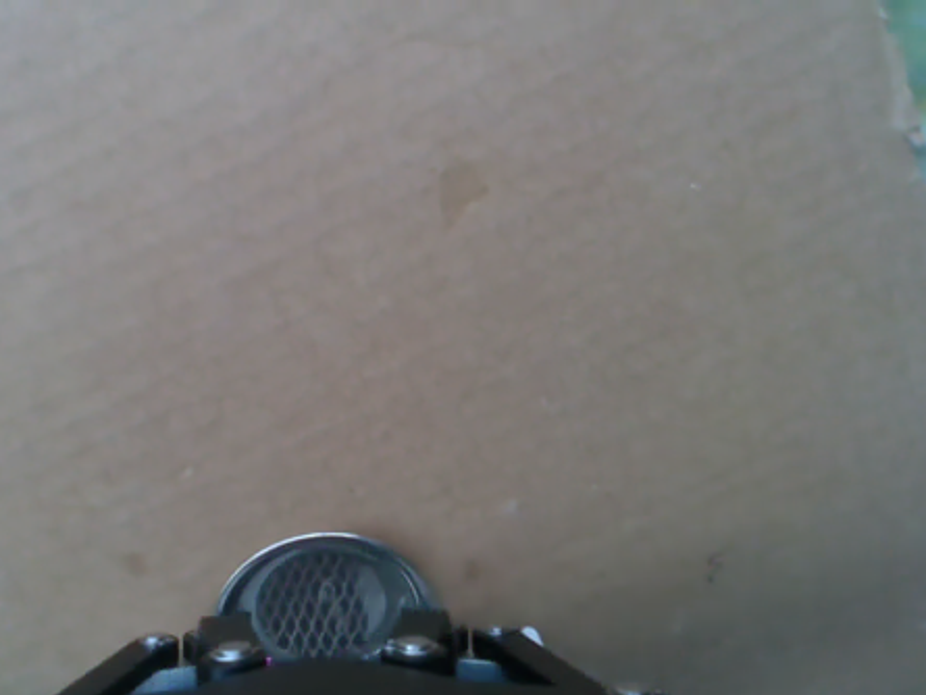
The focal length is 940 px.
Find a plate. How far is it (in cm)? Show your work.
Location: (323, 589)
Opposite edges: (221, 598), (429, 592)
Apparent size = √((429 - 221)² + (598 - 592)²) = 208 px
Real size ≈ 5.7 cm
Distance from the camera = focal length × real size / apparent size = 940 × 5.7 / 208 = 25.8 cm
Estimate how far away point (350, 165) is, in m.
0.22
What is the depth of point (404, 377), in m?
0.24
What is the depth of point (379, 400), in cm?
24.2
